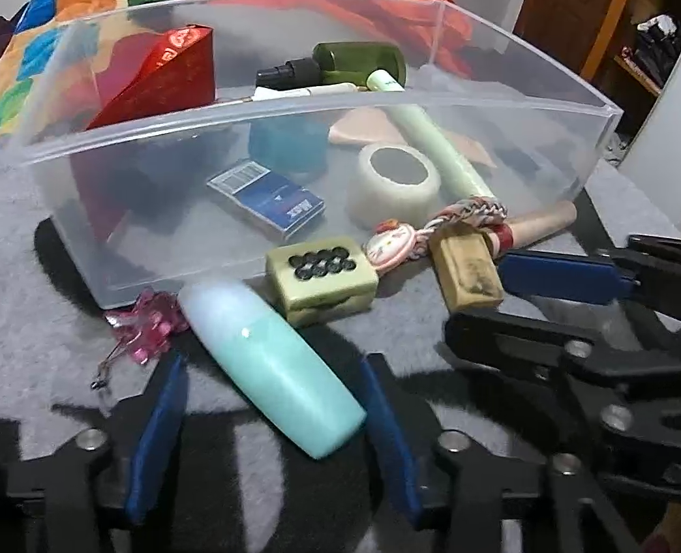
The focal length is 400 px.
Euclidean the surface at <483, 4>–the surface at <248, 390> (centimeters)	249
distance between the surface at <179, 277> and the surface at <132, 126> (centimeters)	6
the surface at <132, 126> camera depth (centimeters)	8
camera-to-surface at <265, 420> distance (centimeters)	11
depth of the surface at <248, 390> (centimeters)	11
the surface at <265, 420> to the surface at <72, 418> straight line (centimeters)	6
